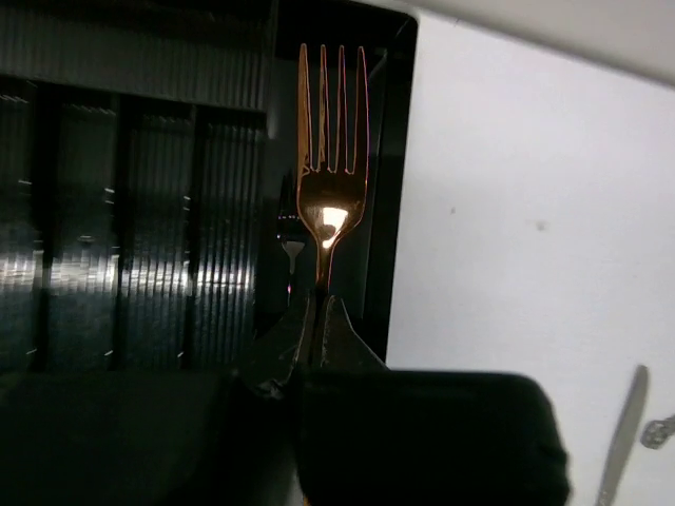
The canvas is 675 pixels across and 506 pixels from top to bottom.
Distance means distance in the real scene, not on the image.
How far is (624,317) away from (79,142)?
44.7 cm

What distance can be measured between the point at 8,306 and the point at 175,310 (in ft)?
0.311

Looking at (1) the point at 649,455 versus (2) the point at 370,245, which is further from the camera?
(1) the point at 649,455

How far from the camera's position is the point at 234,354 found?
280 mm

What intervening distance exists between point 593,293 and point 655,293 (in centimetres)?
6.9

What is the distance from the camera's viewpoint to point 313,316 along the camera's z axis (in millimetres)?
117

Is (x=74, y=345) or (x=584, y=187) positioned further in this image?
(x=584, y=187)

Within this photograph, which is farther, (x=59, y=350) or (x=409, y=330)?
(x=409, y=330)

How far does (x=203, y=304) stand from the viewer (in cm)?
27.6

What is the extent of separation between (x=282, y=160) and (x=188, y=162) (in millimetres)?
61

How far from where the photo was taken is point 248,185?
0.912 feet

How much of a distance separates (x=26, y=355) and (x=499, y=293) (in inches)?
13.08

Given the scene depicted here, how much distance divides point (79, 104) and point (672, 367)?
52.3 centimetres

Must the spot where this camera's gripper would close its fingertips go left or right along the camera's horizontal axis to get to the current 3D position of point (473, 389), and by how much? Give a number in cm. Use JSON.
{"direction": "right", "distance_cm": 1.7}

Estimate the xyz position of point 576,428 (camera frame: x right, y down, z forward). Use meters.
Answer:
(0.207, 0.149, 0.356)

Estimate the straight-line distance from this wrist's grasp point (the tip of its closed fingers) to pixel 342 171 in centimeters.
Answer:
5.1

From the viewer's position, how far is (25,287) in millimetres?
249

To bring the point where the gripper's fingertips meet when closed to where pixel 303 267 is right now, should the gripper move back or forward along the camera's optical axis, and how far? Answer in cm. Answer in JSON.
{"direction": "forward", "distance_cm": 14.2}

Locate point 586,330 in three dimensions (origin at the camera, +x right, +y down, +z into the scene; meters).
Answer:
(0.216, 0.064, 0.355)

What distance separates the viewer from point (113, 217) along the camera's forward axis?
261 millimetres

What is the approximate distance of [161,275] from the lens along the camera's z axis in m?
0.268

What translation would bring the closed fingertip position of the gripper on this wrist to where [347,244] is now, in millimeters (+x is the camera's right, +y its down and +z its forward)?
(13, -26, 148)

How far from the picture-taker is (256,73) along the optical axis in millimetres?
243

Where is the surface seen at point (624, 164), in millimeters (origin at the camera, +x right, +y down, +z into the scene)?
(252, -81, 359)

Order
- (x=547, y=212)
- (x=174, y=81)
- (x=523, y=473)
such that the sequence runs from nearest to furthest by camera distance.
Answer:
(x=523, y=473) → (x=174, y=81) → (x=547, y=212)

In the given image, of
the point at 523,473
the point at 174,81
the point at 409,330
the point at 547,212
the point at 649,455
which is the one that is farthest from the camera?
the point at 649,455

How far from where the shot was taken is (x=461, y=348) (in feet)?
1.073
